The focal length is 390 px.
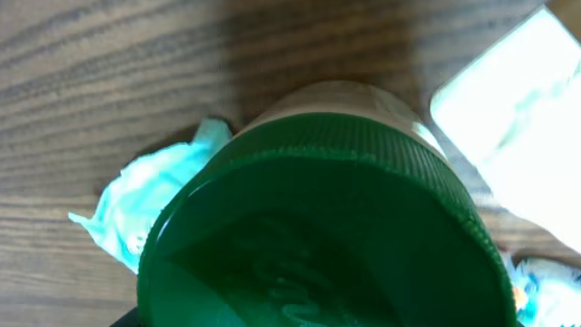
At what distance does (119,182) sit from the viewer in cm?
15.5

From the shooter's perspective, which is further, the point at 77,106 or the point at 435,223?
the point at 77,106

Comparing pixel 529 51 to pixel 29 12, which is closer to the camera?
pixel 529 51

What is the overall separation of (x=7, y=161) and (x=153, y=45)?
3.97 inches

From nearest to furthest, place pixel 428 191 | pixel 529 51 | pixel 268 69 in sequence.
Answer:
pixel 428 191
pixel 529 51
pixel 268 69

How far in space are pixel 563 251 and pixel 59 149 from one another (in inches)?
8.51

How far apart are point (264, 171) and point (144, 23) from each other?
0.099 meters

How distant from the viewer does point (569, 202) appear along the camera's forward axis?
0.124m

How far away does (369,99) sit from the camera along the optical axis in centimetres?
11.2

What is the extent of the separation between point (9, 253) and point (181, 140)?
5.58 inches

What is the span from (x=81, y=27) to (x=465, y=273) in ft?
0.479

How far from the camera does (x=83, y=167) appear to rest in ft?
0.575

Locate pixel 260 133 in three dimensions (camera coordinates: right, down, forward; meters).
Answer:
(-0.006, -0.006, 0.077)

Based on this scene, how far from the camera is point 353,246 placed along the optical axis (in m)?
0.067

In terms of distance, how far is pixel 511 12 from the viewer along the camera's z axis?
0.378 feet

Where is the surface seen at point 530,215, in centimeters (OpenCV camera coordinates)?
(8.3, 1.8, 13.2)

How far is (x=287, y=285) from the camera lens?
70 millimetres

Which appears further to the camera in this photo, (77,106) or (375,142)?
(77,106)

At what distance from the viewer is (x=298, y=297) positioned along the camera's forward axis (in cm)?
7.0

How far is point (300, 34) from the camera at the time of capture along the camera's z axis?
12.9cm

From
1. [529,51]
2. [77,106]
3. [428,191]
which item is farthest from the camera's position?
[77,106]

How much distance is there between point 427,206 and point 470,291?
17 mm

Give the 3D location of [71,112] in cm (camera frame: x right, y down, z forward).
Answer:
(-9.0, -2.1, 16.1)
